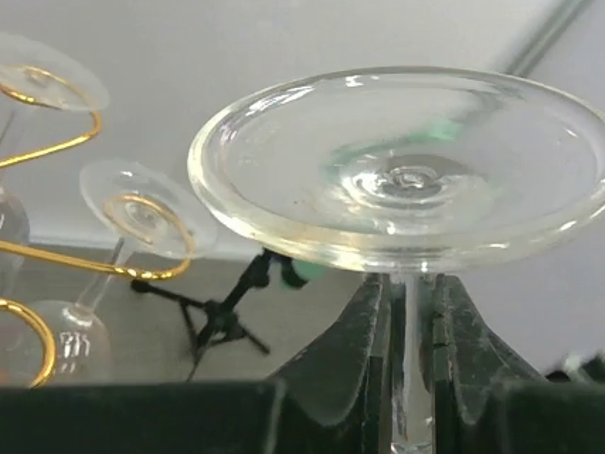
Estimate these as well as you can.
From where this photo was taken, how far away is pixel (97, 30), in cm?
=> ~64.2 cm
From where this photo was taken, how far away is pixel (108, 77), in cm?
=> ~68.3 cm
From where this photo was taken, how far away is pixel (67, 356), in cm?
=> ~33.7 cm
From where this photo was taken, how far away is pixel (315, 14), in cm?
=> ~73.6 cm
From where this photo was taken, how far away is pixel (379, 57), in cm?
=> ~83.1 cm
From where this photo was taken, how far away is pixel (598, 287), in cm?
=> ~83.4 cm
